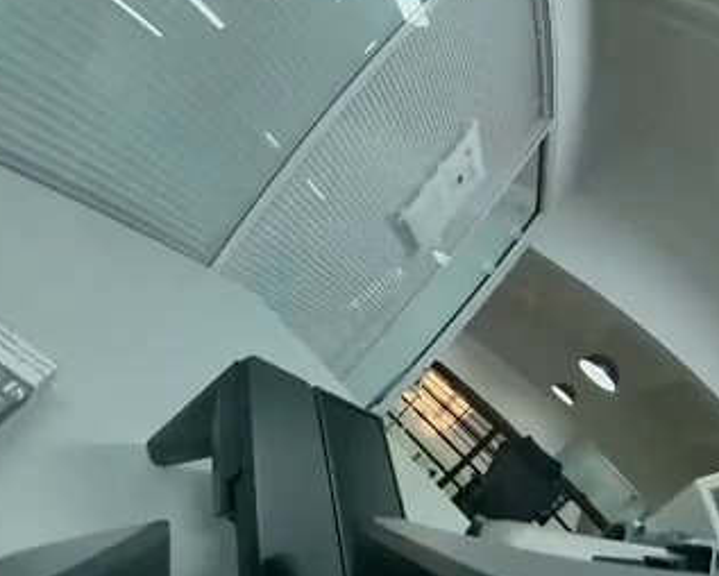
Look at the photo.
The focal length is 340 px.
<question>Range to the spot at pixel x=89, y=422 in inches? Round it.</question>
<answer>6 in</answer>
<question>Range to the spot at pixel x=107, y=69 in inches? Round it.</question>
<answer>18 in</answer>
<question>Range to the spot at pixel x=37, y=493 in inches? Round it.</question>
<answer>3 in</answer>
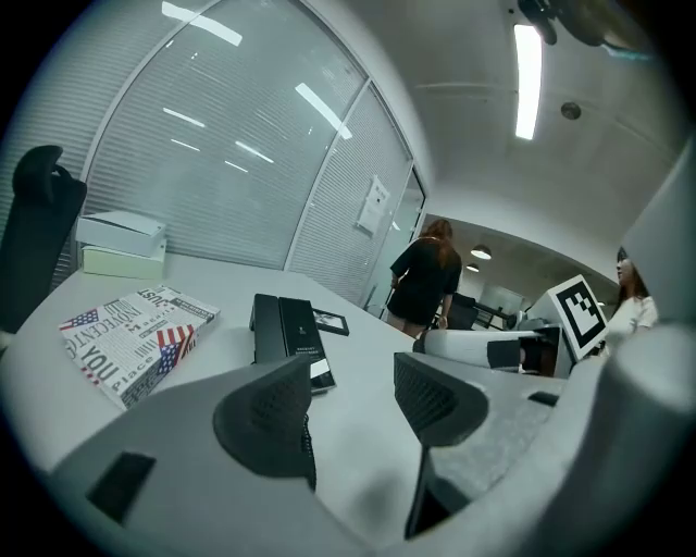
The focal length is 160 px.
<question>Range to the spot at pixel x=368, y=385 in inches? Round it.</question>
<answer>12 in</answer>
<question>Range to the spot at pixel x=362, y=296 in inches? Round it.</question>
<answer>76 in</answer>
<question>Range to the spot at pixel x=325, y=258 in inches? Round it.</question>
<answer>49 in</answer>
